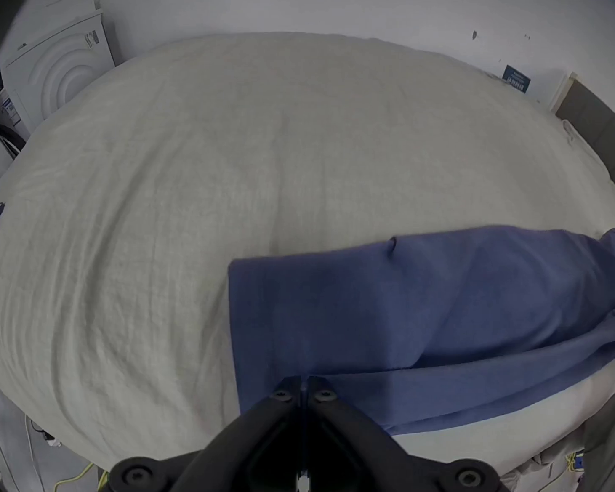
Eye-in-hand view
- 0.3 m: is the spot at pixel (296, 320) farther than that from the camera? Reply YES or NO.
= NO.
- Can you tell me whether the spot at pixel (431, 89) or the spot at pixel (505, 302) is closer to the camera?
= spot at pixel (505, 302)
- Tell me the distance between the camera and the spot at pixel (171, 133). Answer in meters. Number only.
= 0.226
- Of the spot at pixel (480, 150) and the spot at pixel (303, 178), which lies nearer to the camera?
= spot at pixel (303, 178)
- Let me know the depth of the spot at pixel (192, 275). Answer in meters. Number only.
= 0.144
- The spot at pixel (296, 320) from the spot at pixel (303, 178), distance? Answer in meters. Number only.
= 0.117
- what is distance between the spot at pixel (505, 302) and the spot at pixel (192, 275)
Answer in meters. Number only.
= 0.231
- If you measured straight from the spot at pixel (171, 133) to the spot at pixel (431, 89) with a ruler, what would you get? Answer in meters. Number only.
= 0.438
